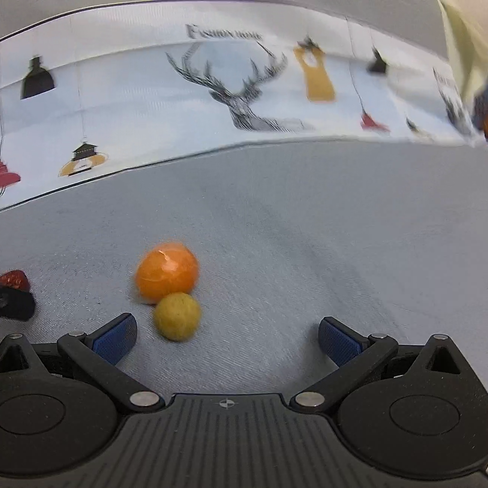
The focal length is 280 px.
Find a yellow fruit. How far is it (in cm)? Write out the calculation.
Location: (177, 314)
Opposite edges: (158, 303), (196, 329)
Size in pixels = sqrt((196 - 158)^2 + (329 - 303)^2) = 46 px
Physical size: about 2.4 cm
Distance = focal length * physical size / size in pixels = 280 * 2.4 / 46 = 14.6 cm
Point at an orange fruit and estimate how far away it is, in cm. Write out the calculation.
Location: (169, 270)
Opposite edges: (135, 280), (197, 261)
Size in pixels = sqrt((197 - 135)^2 + (280 - 261)^2) = 65 px
Physical size: about 3.9 cm
Distance = focal length * physical size / size in pixels = 280 * 3.9 / 65 = 16.8 cm
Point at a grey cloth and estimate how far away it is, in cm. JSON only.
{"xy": [406, 241], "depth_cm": 19.6}
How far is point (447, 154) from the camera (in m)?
0.377
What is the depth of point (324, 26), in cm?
36.9
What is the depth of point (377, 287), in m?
0.163
